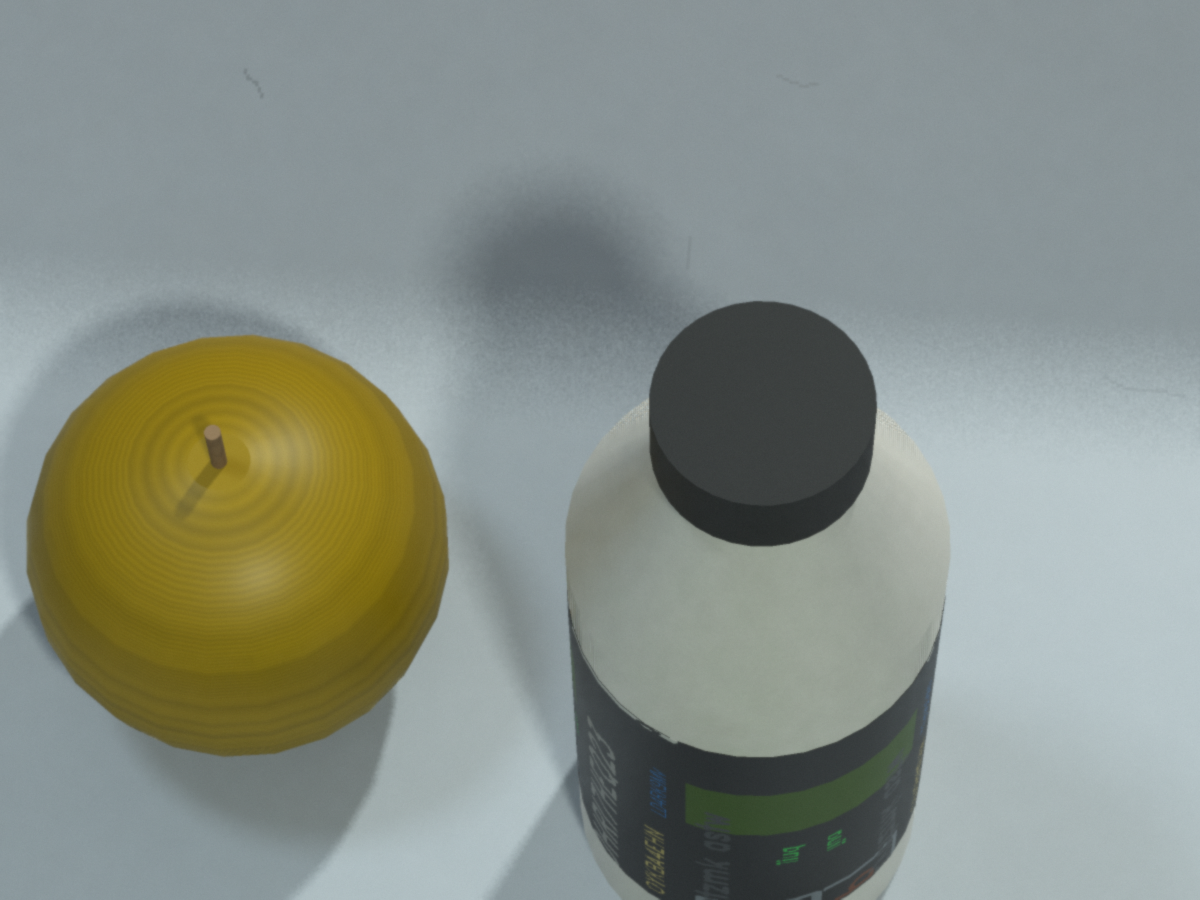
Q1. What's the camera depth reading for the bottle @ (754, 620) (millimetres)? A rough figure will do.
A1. 569mm

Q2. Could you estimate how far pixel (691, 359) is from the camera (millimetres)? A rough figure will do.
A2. 555mm

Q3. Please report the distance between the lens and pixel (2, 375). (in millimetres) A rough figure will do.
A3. 717mm

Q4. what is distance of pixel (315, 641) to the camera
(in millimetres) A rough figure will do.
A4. 642mm

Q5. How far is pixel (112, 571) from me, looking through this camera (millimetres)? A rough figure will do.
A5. 641mm

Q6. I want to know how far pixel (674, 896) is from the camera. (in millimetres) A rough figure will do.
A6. 653mm

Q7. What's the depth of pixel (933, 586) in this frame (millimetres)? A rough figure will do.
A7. 585mm

